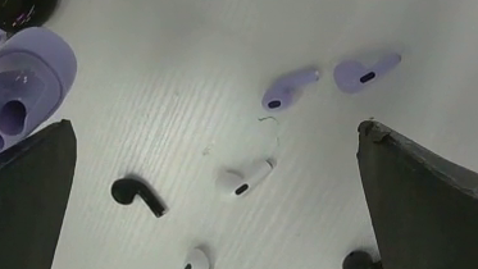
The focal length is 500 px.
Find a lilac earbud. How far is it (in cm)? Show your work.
Position in the image: (282, 92)
Edges: (265, 109), (310, 67)
Size in the image = √((310 − 265)² + (109 − 67)²) = 62 px
Physical size ≈ 3.2 cm
Distance = focal length × physical size ÷ size in the image = 500 × 3.2 ÷ 62 = 25.8 cm
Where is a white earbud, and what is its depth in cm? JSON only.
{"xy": [197, 264], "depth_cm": 27.1}
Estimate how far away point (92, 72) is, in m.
0.290
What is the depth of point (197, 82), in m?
0.273
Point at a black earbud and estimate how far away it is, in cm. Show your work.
Position in the image: (132, 187)
Edges: (113, 184), (163, 202)
Size in the image = √((163 − 113)² + (202 − 184)²) = 53 px
Physical size ≈ 2.9 cm
Distance = focal length × physical size ÷ size in the image = 500 × 2.9 ÷ 53 = 27.4 cm
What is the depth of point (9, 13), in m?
0.284
